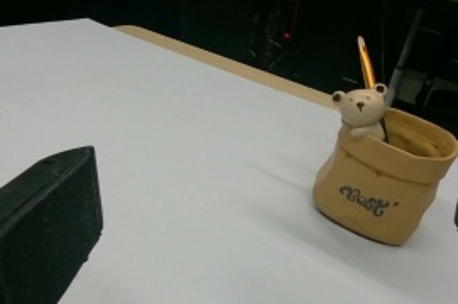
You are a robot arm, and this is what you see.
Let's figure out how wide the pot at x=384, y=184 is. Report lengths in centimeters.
Around 7.2 cm across.
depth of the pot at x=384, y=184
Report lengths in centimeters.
Close to 23.9 cm.
